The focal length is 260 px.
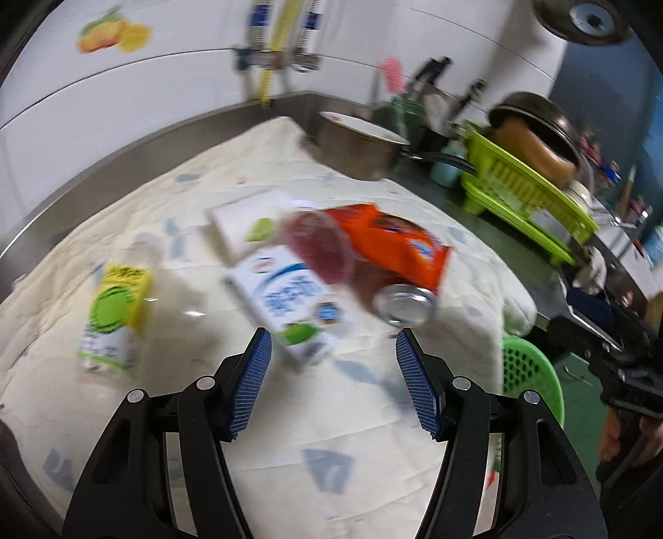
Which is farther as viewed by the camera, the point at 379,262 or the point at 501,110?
the point at 501,110

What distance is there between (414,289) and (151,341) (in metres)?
0.25

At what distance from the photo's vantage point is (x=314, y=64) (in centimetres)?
37.8

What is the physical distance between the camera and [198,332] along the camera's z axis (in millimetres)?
209

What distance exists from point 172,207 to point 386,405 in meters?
0.35

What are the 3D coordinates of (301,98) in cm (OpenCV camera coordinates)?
(-7.5, -39.9, 50.4)

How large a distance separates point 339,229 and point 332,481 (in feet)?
0.71

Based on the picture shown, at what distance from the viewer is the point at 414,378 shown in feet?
0.30

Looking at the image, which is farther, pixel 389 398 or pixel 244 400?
pixel 389 398

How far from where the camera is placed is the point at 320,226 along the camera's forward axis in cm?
24.6

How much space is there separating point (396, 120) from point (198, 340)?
0.62 metres

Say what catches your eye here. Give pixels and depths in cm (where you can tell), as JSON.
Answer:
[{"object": "green dish rack", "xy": [526, 195], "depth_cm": 42.8}, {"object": "steel pot", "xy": [356, 149], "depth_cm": 42.5}, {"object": "orange packet", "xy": [394, 249], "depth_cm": 21.3}, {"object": "pale cloth", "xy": [83, 413]}, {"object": "yellow-green carton", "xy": [114, 315]}, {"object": "white box", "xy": [245, 226], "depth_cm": 23.4}]

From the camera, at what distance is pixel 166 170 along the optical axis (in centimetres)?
27.2

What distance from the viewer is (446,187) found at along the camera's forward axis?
58.5 centimetres

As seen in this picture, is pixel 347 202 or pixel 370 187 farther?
pixel 370 187

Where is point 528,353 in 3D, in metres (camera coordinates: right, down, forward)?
(0.386, 0.169, 0.378)

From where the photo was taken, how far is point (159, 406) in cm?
6.4

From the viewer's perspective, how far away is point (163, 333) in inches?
7.71
